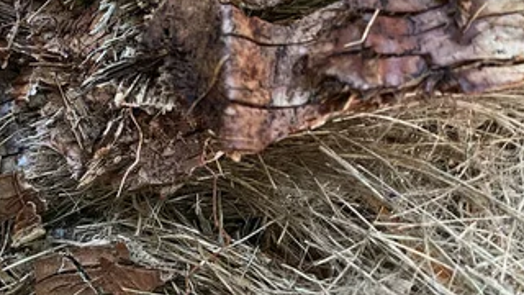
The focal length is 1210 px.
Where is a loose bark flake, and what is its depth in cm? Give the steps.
Location: (95, 274)
Endpoints: (35, 276), (167, 272)
Span in pixels = sqrt((167 - 35)^2 + (276 - 272)^2) = 132 px
Actual span ≈ 8.0 cm
Distance = focal length * actual span / span in pixels = 1210 * 8.0 / 132 = 73.3 cm
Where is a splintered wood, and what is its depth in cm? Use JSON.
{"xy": [395, 51], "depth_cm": 63.3}
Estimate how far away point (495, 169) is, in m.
0.738
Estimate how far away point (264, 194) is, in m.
0.750
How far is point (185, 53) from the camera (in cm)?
66.5
